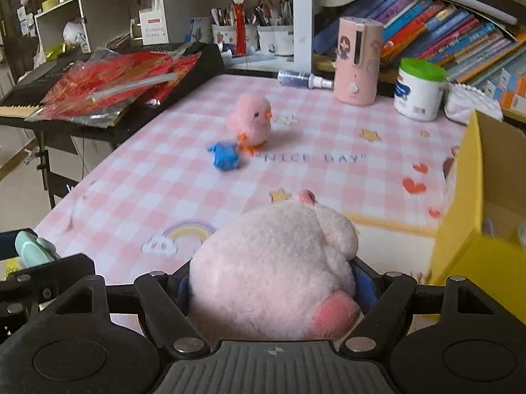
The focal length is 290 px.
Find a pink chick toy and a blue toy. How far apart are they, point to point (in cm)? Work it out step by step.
Pink chick toy: pixel (251, 120), depth: about 37.8 cm
Blue toy: pixel (224, 159), depth: about 37.9 cm
Difference across the image: about 6.3 cm
Depth difference = 37.9 - 37.8 = 0.1 cm
Straight-line distance = sqrt(difference across the image^2 + depth difference^2) = sqrt(6.3^2 + 0.1^2) = 6.3 cm
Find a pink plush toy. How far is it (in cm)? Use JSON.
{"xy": [273, 267], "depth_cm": 10.0}
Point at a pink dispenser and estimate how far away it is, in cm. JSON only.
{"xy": [357, 61], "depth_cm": 47.7}
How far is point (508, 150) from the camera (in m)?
0.276
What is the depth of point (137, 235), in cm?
30.9
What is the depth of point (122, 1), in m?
0.881
